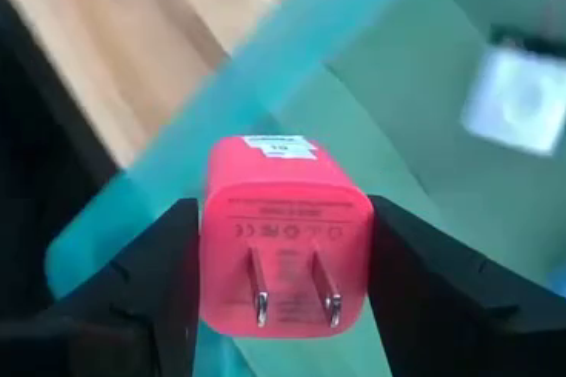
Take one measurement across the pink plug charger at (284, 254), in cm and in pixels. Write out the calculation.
True size ≈ 4.5 cm
Edge pixels: (282, 337), (289, 137)
Size in the image = √((289 − 282)² + (337 − 137)²) = 200 px
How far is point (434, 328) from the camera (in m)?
0.072
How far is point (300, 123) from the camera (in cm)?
21.9
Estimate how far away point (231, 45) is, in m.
0.235
